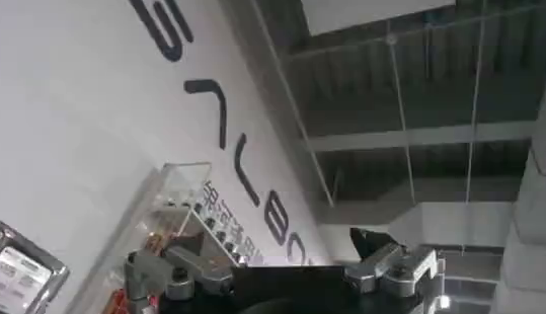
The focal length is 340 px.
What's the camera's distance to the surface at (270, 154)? 372 centimetres
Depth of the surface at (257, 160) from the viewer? 343 centimetres
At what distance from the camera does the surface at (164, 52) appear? 226 centimetres
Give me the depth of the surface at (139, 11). 206 centimetres
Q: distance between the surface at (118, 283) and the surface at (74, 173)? 59 centimetres
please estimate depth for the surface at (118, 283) 165 centimetres
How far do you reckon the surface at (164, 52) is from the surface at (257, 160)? 150 centimetres
